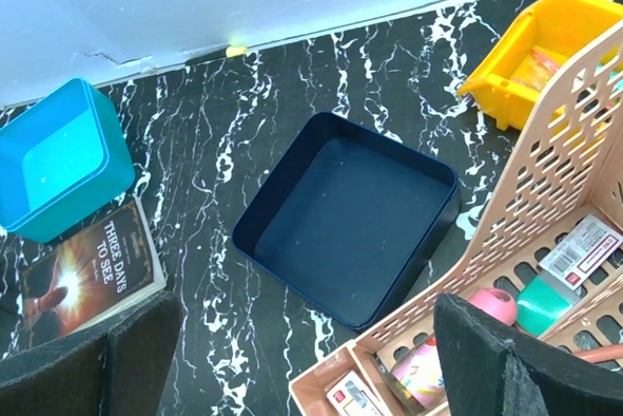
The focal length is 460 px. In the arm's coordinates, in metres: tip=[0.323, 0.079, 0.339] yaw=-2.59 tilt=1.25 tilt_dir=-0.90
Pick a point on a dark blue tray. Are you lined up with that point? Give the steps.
Dark blue tray: pixel (350, 214)
Going straight down, the gripper lands at: (425, 374)
Error right in the picture ≈ -0.073 m
Error up in the picture ≈ 0.180 m
Picture right, in the arm's axes = (cos(yaw), sin(yaw)) = (cos(-2.59), sin(-2.59)) = (-0.852, -0.524)
Picture up, in the arm's axes = (-sin(yaw), cos(yaw)) = (0.524, -0.852)
Move = error right * picture right + error up * picture up = -0.073 * (-0.852, -0.524) + 0.180 * (0.524, -0.852) = (0.157, -0.115) m
Goal = tip + move = (0.323, 0.079) + (0.157, -0.115) = (0.480, -0.036) m
Length of the move = sqrt(0.157^2 + (-0.115)^2) = 0.195 m
Lined up (within 0.02 m)? 0.195 >= 0.02, so no
